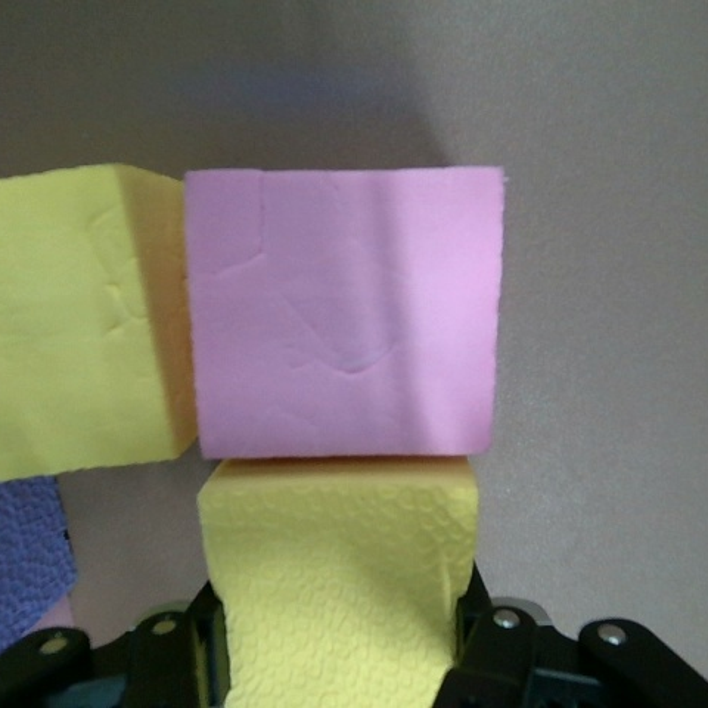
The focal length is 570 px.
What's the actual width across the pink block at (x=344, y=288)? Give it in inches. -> 2.4 inches.
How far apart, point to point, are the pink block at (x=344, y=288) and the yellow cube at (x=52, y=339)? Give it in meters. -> 0.060 meters.
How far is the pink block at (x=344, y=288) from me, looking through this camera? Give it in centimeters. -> 11.5 centimeters.
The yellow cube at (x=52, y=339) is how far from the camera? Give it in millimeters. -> 114 millimeters.
